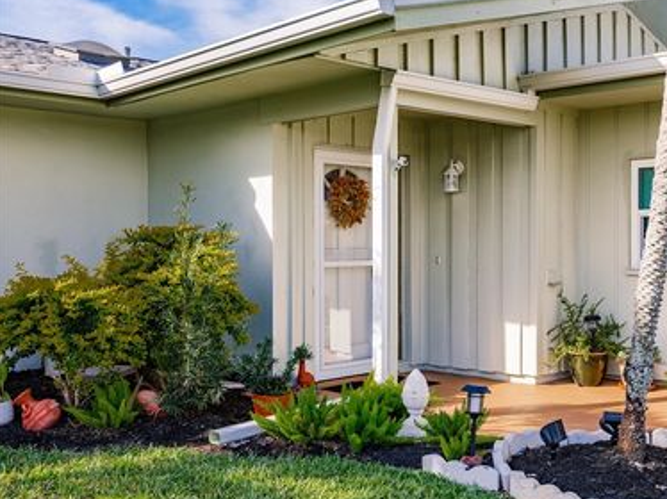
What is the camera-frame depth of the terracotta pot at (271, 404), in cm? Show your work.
Edges: (251, 398), (292, 398)
True size across the line of sight ≈ 30.2 cm
Size in the image = 292 − 251 = 41 px
Focal length ≈ 800 px
Depth = focal length × true size ÷ size in the image = 800 × 30.2 ÷ 41 = 589.3 cm
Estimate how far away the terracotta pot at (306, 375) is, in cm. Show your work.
Edges: (305, 360), (306, 387)
True size across the line of sight ≈ 22.8 cm
Size in the image = √((306 − 305)² + (387 − 360)²) = 27 px
Depth = focal length × true size ÷ size in the image = 800 × 22.8 ÷ 27 = 675.6 cm
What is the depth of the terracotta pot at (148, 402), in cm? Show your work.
Edges: (144, 388), (156, 416)
True size across the line of sight ≈ 22.3 cm
Size in the image = √((156 − 144)² + (416 − 388)²) = 30 px
Depth = focal length × true size ÷ size in the image = 800 × 22.3 ÷ 30 = 594.7 cm
